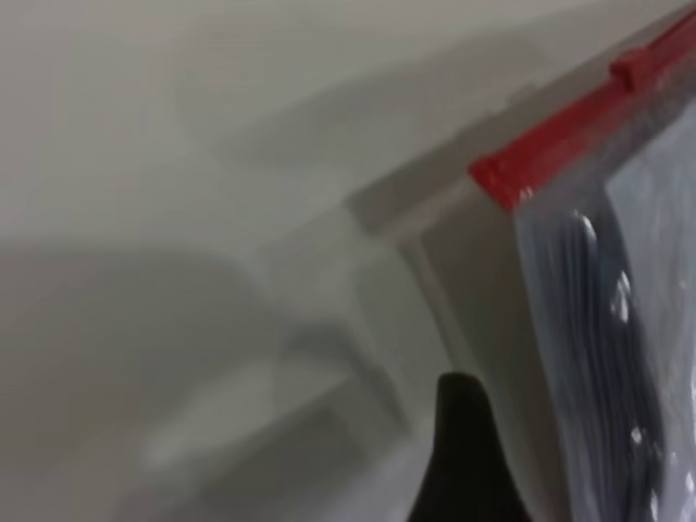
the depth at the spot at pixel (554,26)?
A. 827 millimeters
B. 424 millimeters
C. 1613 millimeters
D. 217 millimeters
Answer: D.
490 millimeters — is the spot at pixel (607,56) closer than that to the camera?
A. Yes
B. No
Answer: A.
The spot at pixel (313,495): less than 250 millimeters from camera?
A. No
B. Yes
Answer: B.
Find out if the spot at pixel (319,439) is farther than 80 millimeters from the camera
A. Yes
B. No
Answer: A.
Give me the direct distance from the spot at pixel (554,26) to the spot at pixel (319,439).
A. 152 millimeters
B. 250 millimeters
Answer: A.
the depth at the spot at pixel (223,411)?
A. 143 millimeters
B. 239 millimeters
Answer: A.
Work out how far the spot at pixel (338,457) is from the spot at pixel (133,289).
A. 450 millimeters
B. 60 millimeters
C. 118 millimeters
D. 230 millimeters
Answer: B.
